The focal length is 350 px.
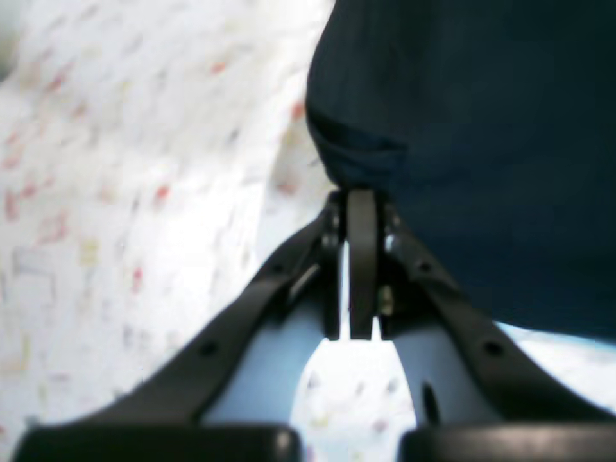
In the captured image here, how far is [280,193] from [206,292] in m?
0.077

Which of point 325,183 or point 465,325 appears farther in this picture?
point 325,183

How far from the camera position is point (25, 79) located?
0.852 ft

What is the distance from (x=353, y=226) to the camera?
101 mm

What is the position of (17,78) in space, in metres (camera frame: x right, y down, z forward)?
(-0.193, -0.102, 0.260)

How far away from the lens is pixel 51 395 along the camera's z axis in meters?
0.219

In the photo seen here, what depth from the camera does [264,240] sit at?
0.749 feet

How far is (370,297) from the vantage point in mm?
98

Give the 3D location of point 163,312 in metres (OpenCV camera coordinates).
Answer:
(-0.086, 0.049, 0.225)

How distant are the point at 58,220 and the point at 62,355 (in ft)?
0.272

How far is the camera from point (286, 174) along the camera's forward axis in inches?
9.34

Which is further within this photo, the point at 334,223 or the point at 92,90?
the point at 92,90

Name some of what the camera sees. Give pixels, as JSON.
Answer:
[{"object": "t-shirt", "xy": [547, 160]}]

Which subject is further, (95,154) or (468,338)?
(95,154)

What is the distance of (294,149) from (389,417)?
0.182 meters

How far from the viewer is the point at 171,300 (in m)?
0.226

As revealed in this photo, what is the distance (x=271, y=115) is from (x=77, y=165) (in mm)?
128

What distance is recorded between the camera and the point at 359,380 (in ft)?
0.695
